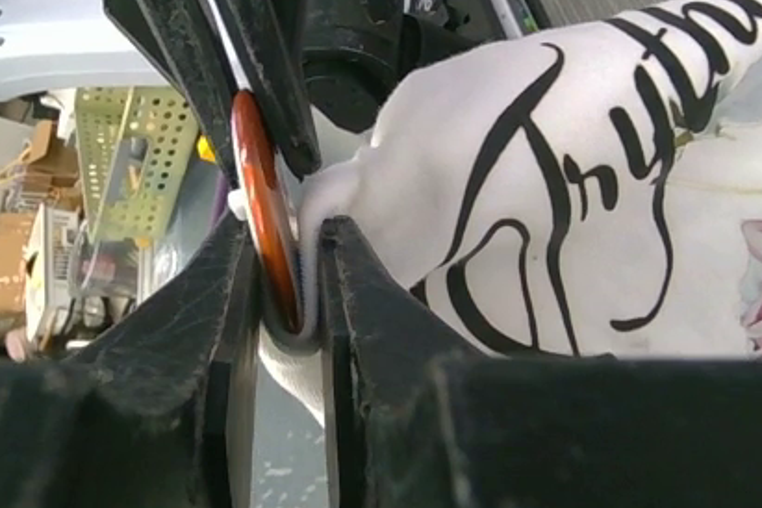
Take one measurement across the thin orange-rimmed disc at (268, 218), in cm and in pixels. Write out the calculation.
True size ≈ 4.1 cm
Edge pixels: (241, 91), (292, 328)
Size in the image = √((292 - 241)² + (328 - 91)²) = 242 px
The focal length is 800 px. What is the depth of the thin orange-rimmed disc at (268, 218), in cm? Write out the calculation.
Distance from the camera = focal length × true size / size in the image = 800 × 4.1 / 242 = 13.6 cm
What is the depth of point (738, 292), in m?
0.166
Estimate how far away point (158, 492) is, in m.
0.055
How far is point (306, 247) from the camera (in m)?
0.136
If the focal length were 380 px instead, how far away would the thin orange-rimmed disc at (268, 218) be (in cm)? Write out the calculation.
Distance from the camera = focal length × true size / size in the image = 380 × 4.1 / 242 = 6.4 cm
